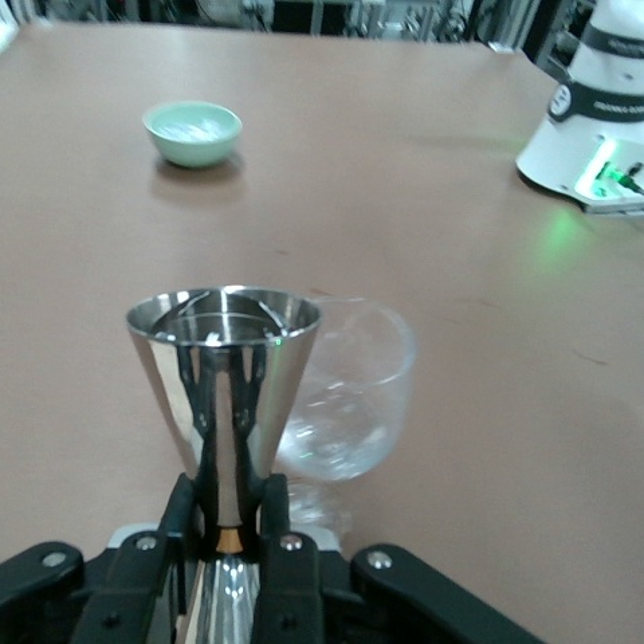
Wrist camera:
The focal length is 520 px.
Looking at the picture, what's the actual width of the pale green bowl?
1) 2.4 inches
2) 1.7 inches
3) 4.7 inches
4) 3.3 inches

3

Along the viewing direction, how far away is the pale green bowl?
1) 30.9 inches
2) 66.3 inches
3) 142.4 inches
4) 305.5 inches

1

